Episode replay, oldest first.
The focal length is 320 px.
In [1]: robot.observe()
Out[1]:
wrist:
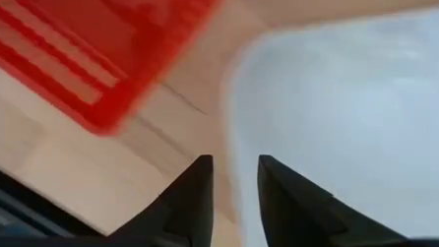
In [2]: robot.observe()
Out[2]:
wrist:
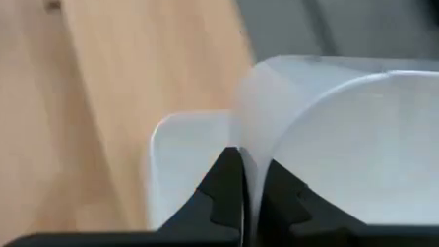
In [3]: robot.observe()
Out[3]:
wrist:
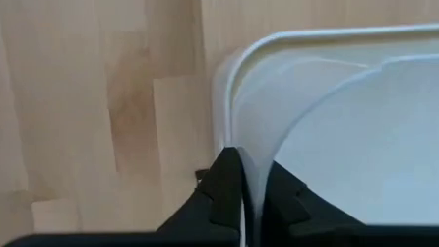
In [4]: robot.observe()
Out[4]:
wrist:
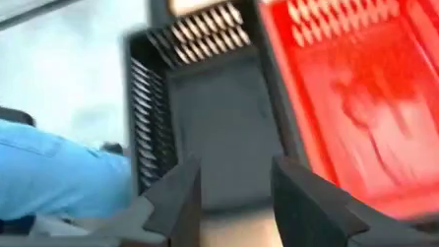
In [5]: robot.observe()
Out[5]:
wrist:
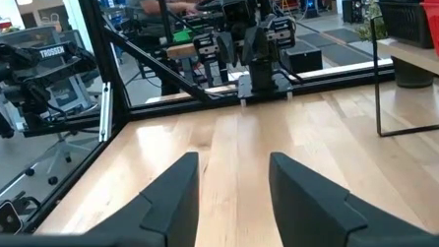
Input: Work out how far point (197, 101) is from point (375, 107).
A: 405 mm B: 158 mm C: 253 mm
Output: A
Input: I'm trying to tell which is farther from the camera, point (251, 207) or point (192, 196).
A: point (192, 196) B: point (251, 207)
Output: B
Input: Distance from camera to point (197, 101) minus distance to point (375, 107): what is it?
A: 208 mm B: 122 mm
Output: A
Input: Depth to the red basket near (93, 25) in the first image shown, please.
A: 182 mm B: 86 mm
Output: A
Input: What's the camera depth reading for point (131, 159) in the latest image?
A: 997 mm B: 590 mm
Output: B
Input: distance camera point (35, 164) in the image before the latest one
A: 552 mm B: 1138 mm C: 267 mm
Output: A
